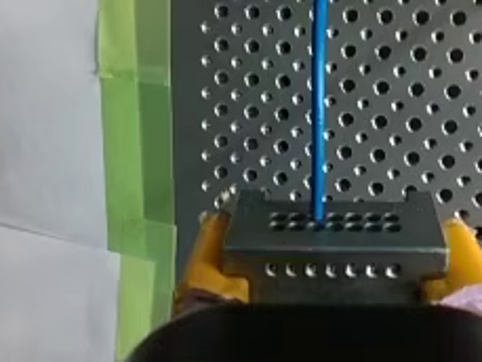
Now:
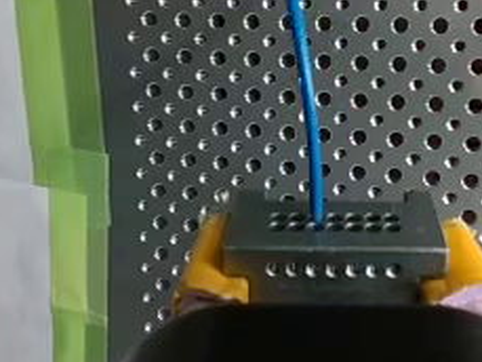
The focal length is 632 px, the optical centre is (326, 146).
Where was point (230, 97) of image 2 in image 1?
[291, 183]
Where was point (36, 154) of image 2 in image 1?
[111, 223]
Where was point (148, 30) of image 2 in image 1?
[219, 119]
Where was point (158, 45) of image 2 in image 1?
[228, 133]
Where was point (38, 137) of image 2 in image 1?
[114, 208]
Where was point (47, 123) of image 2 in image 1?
[123, 196]
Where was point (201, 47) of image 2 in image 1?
[266, 137]
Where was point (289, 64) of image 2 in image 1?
[346, 156]
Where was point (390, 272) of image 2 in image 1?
moved
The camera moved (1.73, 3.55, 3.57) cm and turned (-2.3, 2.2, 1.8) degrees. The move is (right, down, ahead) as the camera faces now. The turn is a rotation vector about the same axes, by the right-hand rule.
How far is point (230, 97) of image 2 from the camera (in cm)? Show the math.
In image 1: (291, 183)
Lens distortion: small
With the camera's turn undone = (291, 183) rotated by (2.3, -2.2, -1.8) degrees = (267, 159)
Parallax in y = 159 − 97 = 62 px
Pixels from centre = 159 − 146 = 13 px
Depth = (focal length × move down − pixels from centre × move ahead) ÷ parallax = (632 × 3.55 − 13 × 3.57) ÷ 62 = (2243.6 − 46.41) ÷ 62 = 2197.19 ÷ 62 = 35.4 cm
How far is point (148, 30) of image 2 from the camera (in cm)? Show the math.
In image 1: (219, 119)
Lens distortion: small
With the camera's turn undone = (219, 119) rotated by (2.3, -2.2, -1.8) degrees = (192, 97)
Parallax in y = 97 − 30 = 67 px
Pixels from centre = 97 − 146 = -49 px
Depth = (focal length × move down − pixels from centre × move ahead) ÷ parallax = (632 × 3.55 − (-49) × 3.57) ÷ 67 = (2243.6 − (-174.93)) ÷ 67 = 2418.53 ÷ 67 = 36.1 cm
